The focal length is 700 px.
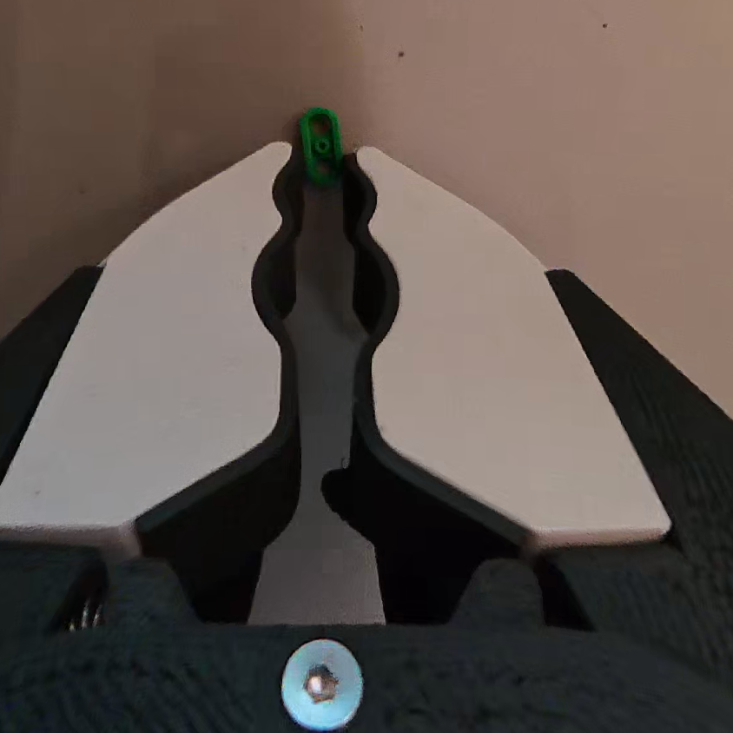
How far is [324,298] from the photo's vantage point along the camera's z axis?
0.15m

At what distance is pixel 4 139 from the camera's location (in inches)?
5.30

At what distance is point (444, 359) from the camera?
0.08m

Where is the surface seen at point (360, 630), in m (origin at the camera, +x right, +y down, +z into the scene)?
(-0.001, 0.019, 0.060)

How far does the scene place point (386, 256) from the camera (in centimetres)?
9.7

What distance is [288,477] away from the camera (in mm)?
81

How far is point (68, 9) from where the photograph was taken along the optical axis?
128mm

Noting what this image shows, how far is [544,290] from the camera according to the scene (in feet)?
0.31

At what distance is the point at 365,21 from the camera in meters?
0.13

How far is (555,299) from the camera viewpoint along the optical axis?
9.3 centimetres
